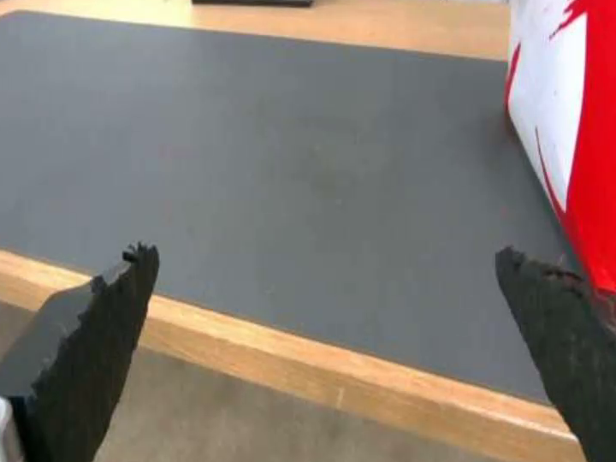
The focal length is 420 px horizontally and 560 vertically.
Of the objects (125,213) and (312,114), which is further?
(312,114)

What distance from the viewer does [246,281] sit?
25.6 centimetres

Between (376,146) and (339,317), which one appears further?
(376,146)

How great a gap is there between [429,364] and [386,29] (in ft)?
1.466

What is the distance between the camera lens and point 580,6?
0.248m

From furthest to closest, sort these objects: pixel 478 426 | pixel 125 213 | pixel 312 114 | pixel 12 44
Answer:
pixel 12 44 → pixel 312 114 → pixel 125 213 → pixel 478 426

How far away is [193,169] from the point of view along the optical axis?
13.07 inches

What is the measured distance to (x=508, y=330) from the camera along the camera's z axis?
23.4 cm

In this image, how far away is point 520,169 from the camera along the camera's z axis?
13.72 inches

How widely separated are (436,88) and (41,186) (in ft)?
1.247

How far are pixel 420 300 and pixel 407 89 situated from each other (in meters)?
0.247

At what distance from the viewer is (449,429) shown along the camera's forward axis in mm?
212

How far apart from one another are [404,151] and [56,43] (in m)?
0.492

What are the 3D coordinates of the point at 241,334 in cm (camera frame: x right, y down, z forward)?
(-3.7, 4.4, 23.0)

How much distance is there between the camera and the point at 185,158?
1.125ft

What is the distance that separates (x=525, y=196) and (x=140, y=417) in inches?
41.05

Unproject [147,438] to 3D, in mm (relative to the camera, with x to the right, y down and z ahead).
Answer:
(-414, 402, 1035)

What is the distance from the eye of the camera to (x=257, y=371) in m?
0.230

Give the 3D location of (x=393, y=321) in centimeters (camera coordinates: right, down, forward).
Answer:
(4.9, 3.9, 23.8)

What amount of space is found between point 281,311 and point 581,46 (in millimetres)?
209

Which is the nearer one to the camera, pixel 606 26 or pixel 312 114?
pixel 606 26

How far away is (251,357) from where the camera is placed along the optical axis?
22.8 centimetres

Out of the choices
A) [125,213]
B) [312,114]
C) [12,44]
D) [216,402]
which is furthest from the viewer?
[216,402]
